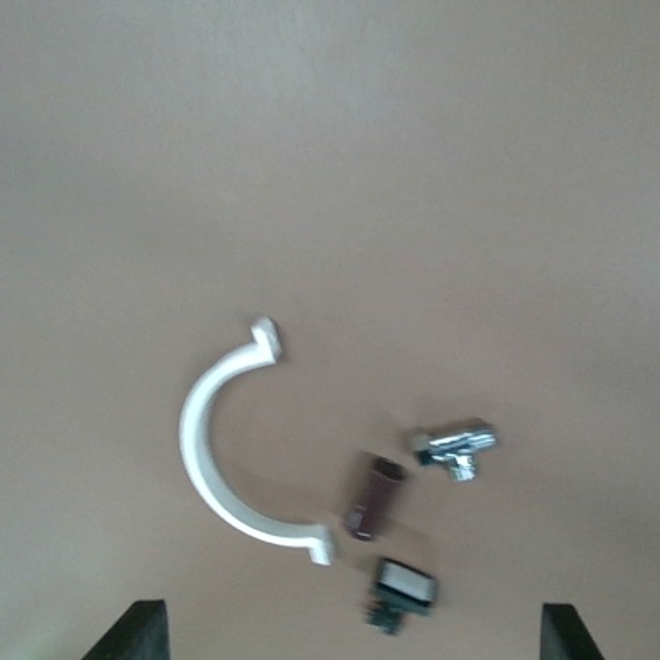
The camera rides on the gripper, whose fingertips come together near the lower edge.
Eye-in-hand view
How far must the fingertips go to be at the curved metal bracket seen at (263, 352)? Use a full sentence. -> From the end effector fingertips to the curved metal bracket seen at (263, 352) it is 12.7 in.
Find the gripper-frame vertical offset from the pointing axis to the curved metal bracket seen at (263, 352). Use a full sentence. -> For the arm to point straight at the curved metal bracket seen at (263, 352), its up/down shift in the gripper frame is 2.8 in up.
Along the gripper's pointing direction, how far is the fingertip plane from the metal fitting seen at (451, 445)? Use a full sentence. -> The axial distance from the jaws to the metal fitting seen at (451, 445) is 12.1 in.
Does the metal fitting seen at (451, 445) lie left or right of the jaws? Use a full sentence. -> From the hand's current position, the metal fitting seen at (451, 445) is to the right.
